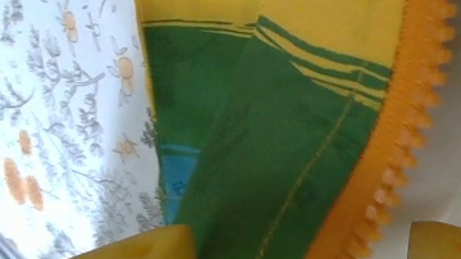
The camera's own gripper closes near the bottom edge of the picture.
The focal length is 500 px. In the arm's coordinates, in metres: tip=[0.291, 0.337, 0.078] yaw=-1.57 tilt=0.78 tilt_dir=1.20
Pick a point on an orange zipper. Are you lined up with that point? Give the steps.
Orange zipper: pixel (421, 46)
Where the gripper would land if lowered straight down: (302, 248)
Offset right in the picture: about 0.016 m
Offset up in the picture: about 0.038 m
Picture right, in the arm's axes = (cos(yaw), sin(yaw)) = (cos(-1.57), sin(-1.57)) = (0.001, -1.000)
Picture up, in the arm's axes = (-sin(yaw), cos(yaw)) = (1.000, 0.001)
Move = offset right * picture right + offset up * picture up = 0.016 * (0.001, -1.000) + 0.038 * (1.000, 0.001) = (0.038, -0.016) m
New position = tip + move = (0.291, 0.337) + (0.038, -0.016) = (0.329, 0.321) m
Distance to move = sqrt(0.038^2 + (-0.016)^2) = 0.041 m
Lined up (within 0.02 m)? 0.041 >= 0.02, so no
